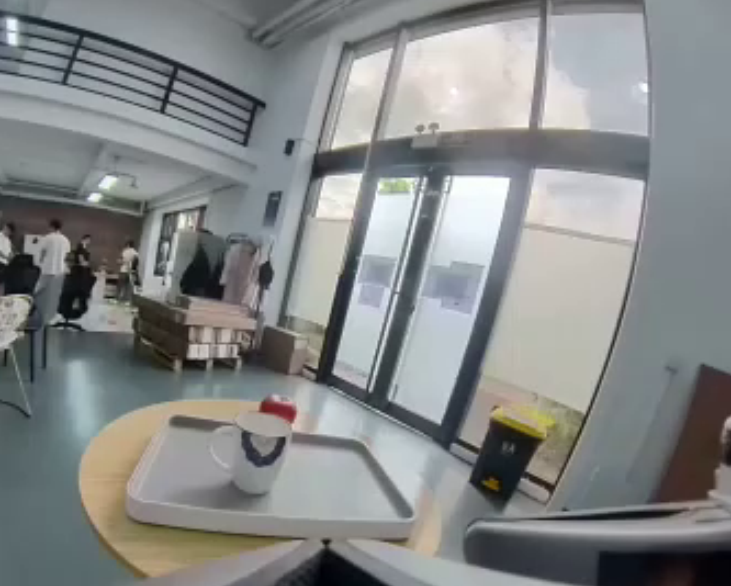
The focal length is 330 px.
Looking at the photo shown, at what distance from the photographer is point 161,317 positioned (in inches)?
110.68

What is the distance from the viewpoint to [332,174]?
3964 millimetres

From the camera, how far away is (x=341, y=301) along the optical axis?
3486 millimetres

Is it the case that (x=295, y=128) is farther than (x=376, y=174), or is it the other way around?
(x=295, y=128)

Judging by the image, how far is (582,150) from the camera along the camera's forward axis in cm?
243.5

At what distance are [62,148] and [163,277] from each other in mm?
2428

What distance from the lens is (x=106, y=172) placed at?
398.5cm

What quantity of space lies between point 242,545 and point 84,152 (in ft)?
17.03

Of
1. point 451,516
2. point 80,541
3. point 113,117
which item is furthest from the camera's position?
point 113,117

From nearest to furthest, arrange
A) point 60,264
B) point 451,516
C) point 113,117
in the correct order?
1. point 451,516
2. point 113,117
3. point 60,264

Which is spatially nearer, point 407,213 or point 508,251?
point 508,251

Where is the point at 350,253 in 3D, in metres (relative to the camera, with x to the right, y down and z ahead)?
(-0.155, -0.413, 3.526)

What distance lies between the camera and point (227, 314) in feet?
9.64

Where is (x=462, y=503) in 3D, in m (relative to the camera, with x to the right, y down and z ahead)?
(0.622, 1.214, 1.698)

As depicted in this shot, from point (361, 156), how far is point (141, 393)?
320.3cm

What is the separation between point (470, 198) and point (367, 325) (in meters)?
1.50

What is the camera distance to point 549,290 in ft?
8.00

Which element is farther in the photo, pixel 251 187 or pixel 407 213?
pixel 251 187

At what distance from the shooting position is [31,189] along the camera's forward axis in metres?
3.58

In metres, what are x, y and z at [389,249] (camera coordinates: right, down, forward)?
(0.235, -0.428, 3.324)

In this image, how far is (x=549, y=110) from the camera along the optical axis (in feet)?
8.66

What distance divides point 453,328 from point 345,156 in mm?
2326

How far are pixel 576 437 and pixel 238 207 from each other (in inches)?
180.32
